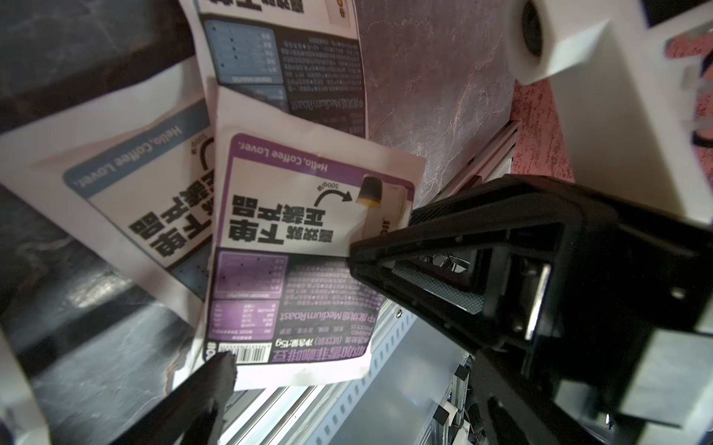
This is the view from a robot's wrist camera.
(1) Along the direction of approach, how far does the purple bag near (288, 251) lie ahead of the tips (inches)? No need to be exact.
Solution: 1 inch
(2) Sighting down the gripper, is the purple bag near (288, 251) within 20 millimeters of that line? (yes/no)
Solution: no
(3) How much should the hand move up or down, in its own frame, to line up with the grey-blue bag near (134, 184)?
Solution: up: 60 millimeters
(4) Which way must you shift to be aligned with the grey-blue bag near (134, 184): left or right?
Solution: left
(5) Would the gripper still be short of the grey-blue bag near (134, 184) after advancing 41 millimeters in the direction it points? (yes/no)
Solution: no
